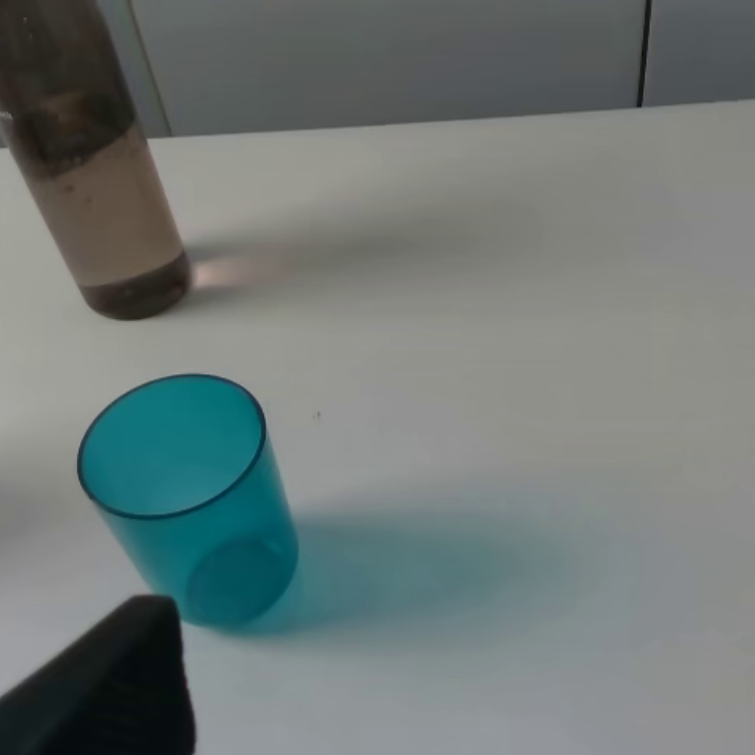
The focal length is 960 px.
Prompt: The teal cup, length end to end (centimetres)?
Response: 10.7cm

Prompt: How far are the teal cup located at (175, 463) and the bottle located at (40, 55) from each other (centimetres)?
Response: 19.6cm

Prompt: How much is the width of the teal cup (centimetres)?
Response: 6.4cm

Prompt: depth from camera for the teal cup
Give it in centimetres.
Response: 41.2cm

